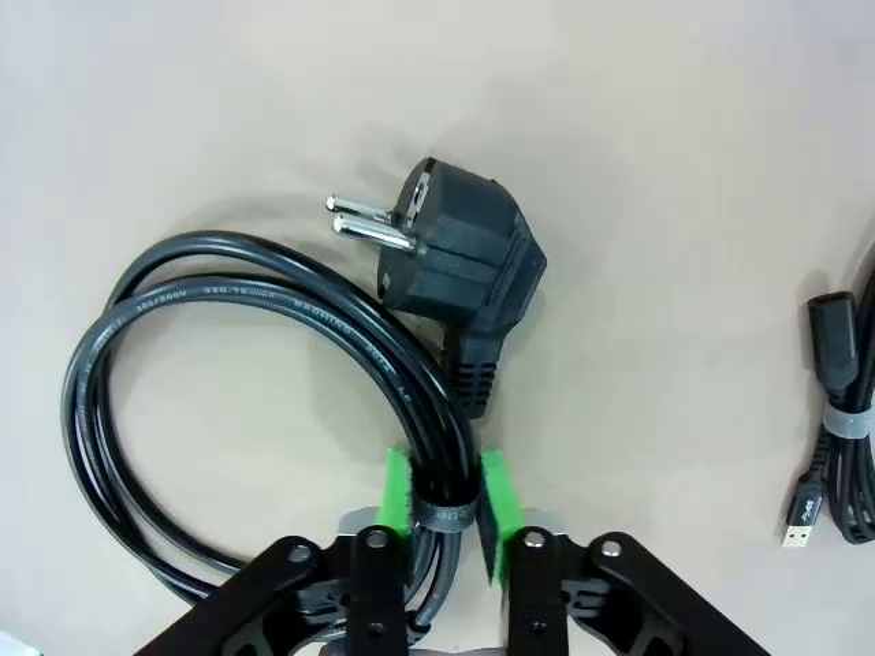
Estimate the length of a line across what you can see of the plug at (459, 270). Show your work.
Real span ≈ 3.6 cm
Edge pixels: (399, 311), (528, 225)
Span in pixels = sqrt((528 - 399)^2 + (311 - 225)^2) = 155 px
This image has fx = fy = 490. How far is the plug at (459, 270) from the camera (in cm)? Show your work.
Distance = focal length * real span / span in pixels = 490 * 3.6 / 155 = 11.4 cm
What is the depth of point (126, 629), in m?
0.213
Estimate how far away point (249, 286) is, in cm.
12.8
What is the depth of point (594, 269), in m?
0.135
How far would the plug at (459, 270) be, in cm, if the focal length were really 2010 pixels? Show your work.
Distance = focal length * real span / span in pixels = 2010 * 3.6 / 155 = 46.7 cm
